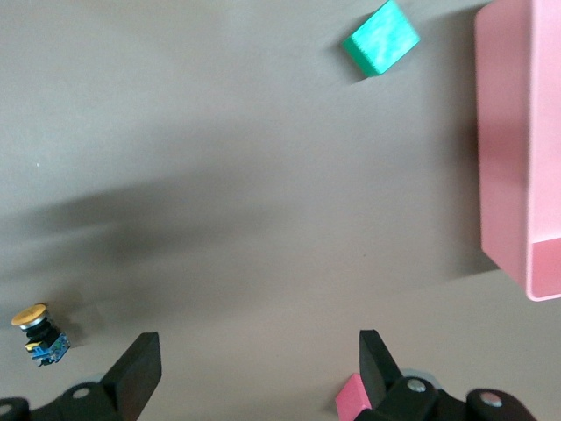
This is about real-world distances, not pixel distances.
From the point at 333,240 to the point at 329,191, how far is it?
0.07 meters

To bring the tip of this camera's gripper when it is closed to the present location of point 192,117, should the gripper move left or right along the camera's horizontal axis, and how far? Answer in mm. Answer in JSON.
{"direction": "left", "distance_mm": 93}

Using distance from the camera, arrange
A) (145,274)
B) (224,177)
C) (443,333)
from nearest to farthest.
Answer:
(224,177) → (145,274) → (443,333)

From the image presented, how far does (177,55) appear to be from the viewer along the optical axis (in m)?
0.37

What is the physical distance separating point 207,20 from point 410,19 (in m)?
0.22

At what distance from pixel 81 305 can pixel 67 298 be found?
20 millimetres

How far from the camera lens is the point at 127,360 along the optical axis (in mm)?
124

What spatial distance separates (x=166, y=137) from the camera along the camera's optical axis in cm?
39.5

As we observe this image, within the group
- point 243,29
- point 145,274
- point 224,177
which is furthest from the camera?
point 145,274

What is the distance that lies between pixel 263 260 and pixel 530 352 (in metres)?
0.44

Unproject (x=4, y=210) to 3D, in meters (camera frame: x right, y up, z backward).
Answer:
(-0.344, 0.002, -0.416)

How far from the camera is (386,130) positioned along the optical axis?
15.83 inches

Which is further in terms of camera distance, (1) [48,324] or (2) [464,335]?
(2) [464,335]

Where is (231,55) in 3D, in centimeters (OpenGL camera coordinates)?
(-5.5, 17.1, -36.9)

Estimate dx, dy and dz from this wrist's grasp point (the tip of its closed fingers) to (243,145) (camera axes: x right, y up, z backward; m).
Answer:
(-0.036, 0.139, -0.238)

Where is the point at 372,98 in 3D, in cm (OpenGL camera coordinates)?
(10.3, 13.0, -39.0)

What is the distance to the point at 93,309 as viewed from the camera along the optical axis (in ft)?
1.53

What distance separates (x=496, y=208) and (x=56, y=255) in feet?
1.81

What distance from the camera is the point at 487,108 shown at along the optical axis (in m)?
0.37

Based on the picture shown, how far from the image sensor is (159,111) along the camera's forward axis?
0.39 meters

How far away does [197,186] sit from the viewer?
1.365 ft

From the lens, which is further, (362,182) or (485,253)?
(485,253)

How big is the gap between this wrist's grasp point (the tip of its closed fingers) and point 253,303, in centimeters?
31.9

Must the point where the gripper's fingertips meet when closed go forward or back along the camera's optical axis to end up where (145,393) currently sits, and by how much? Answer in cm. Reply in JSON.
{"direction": "back", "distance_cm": 3.1}

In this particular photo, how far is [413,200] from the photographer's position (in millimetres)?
432

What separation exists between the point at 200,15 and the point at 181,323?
0.39m

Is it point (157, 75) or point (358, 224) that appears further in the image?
point (358, 224)
